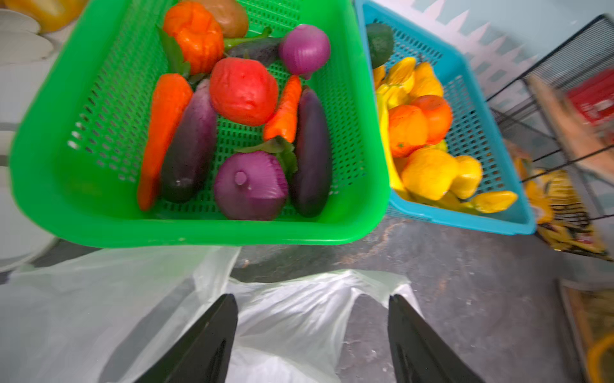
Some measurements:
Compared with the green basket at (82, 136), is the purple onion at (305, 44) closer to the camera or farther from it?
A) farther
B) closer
A) farther
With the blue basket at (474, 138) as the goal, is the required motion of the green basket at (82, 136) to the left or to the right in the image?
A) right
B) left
A) right
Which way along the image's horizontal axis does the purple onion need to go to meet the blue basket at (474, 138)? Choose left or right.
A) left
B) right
B) right
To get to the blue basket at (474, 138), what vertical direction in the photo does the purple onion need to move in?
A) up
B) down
B) down
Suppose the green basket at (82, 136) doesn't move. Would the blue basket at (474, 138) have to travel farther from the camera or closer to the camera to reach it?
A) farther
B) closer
B) closer
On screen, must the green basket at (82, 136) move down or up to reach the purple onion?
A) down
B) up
B) up
